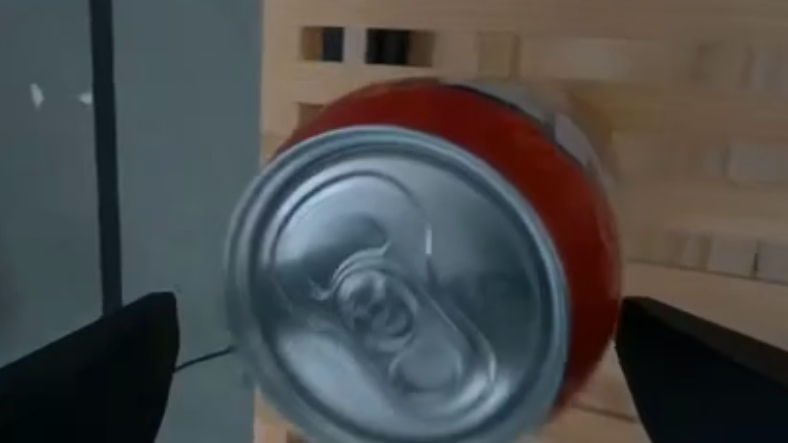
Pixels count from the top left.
planar gripper move to the red can at 411,302 - Left 0.2 cm, up 1.4 cm
the red can at 411,302 depth from viewpoint - 9.0 cm
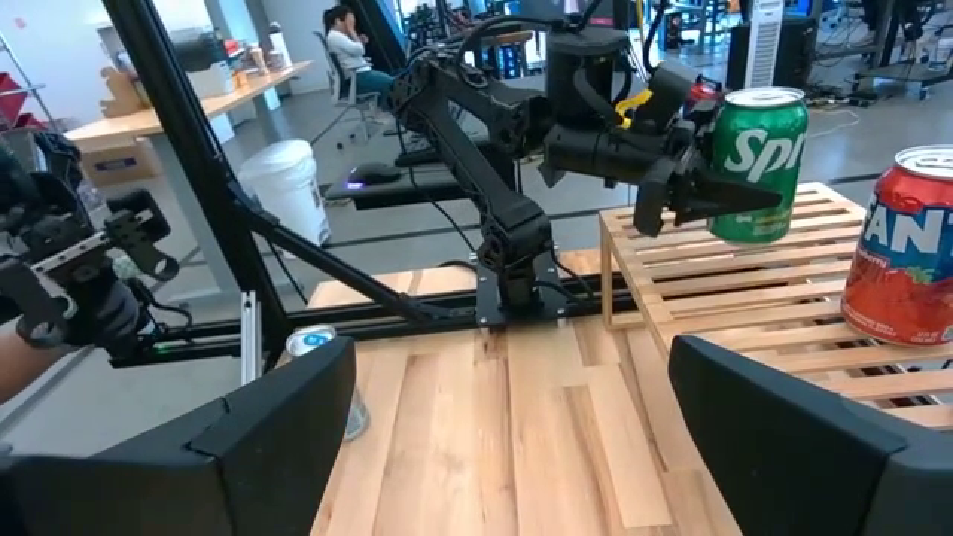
planar gripper move to the green can at 760,143 - Right 20.8 cm, up 1.9 cm
the green can at 760,143 depth from viewpoint - 36.2 cm
